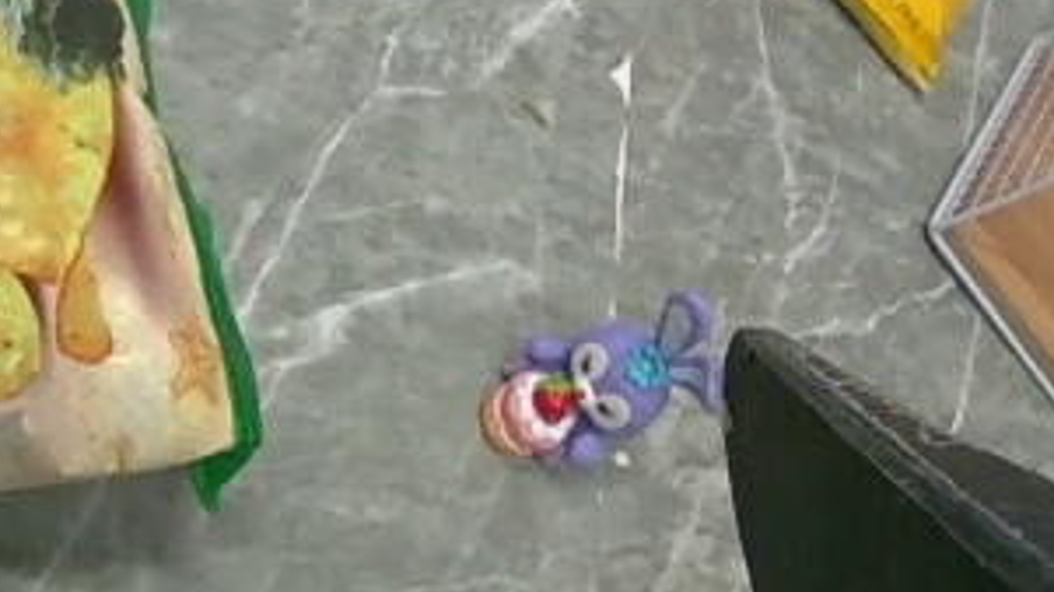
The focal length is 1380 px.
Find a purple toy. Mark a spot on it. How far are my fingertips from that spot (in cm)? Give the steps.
Where the fingertips would meet: at (332, 347), depth ≈ 14.9 cm
Purple toy: at (583, 394), depth ≈ 43.9 cm
Ahead = object depth - fingertip depth = 43.9 - 14.9 = 29.0 cm
Right of the fingertips ≈ 6.8 cm
Down from the fingertips ≈ 4.9 cm
Distance = √(ahead² + right² + down²) = √(29.0² + 6.8² + 4.9²) = 30.2 cm
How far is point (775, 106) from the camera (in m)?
0.610
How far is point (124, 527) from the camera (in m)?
0.381
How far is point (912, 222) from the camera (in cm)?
63.0
